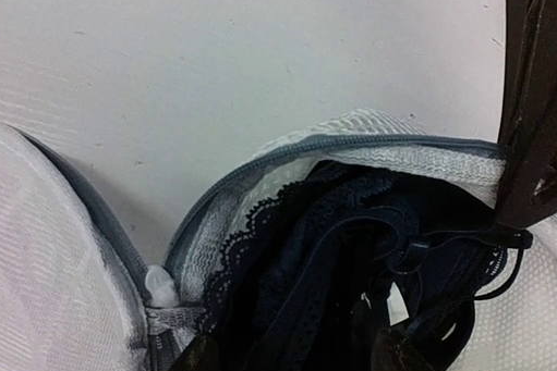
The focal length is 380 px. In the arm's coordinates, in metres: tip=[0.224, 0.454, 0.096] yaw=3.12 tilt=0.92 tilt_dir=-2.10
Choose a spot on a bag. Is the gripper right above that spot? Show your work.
Bag: pixel (24, 337)
Where the gripper would land: (299, 349)
Error right in the picture ≈ -0.085 m
Error up in the picture ≈ -0.016 m, after correcting for the viewing angle (in raw pixels, the point is above the landing spot)
Picture right, in the arm's axes = (cos(yaw), sin(yaw)) = (cos(3.12), sin(3.12)) = (-1.000, 0.022)
Picture up, in the arm's axes = (-sin(yaw), cos(yaw)) = (-0.022, -1.000)
Move = error right * picture right + error up * picture up = -0.085 * (-1.000, 0.022) + (-0.016) * (-0.022, -1.000) = (0.085, 0.014) m
Target = tip + move = (0.224, 0.454) + (0.085, 0.014) = (0.309, 0.468) m
Length of the move = sqrt(0.085^2 + 0.014^2) = 0.086 m
Lined up (within 0.02 m)? 0.086 >= 0.02, so no
